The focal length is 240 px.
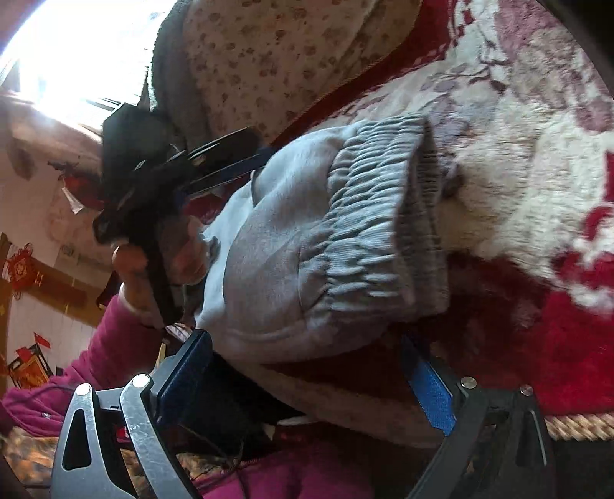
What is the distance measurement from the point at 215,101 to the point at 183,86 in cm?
13.5

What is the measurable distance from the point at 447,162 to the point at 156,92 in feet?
2.815

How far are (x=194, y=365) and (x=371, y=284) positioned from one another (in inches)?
3.24

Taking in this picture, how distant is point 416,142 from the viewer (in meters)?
0.095

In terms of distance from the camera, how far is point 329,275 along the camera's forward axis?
3.75 inches

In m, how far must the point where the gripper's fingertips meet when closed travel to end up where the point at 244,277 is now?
0.046

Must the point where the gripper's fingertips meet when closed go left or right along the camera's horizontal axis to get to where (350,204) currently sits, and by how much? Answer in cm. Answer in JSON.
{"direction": "right", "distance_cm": 1.9}

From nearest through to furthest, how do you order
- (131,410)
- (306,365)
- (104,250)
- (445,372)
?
(131,410) → (445,372) → (306,365) → (104,250)

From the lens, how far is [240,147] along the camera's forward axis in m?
0.124

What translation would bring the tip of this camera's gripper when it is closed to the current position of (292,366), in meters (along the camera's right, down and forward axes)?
(-0.011, 0.054, 0.066)

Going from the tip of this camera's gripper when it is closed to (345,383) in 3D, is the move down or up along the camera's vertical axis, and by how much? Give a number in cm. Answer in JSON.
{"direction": "down", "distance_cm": 4.8}

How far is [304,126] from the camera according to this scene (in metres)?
0.439

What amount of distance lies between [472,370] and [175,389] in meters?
0.131

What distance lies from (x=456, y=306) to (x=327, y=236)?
0.257ft

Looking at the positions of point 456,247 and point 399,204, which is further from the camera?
point 456,247

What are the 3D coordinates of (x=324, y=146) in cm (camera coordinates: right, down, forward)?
(1.3, -6.8, 12.4)

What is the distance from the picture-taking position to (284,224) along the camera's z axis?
0.127 metres

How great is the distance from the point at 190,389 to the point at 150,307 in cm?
15.8

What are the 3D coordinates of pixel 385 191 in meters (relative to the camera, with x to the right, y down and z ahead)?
(0.033, -0.029, 0.088)

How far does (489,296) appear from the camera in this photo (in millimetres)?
91

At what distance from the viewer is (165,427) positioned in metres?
0.055

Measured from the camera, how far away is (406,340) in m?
0.099

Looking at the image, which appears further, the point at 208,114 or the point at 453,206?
the point at 208,114

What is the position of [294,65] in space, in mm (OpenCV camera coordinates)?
(-18, -429, 378)

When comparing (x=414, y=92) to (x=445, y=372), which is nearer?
(x=445, y=372)

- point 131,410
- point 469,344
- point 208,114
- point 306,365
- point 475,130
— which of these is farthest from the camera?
point 208,114

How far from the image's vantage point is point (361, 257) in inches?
3.34
